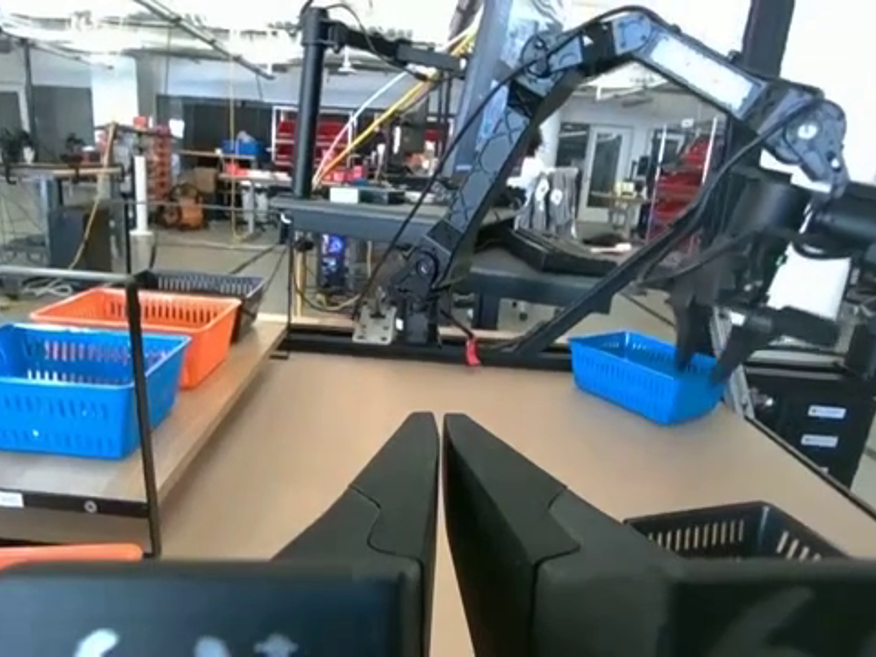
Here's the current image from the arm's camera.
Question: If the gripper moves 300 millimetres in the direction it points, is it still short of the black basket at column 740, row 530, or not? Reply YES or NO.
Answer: NO

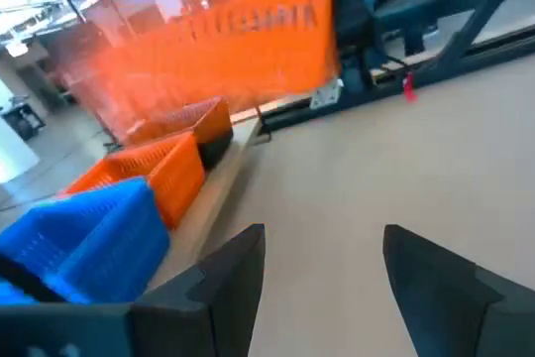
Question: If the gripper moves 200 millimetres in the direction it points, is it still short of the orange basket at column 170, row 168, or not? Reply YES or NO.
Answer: YES

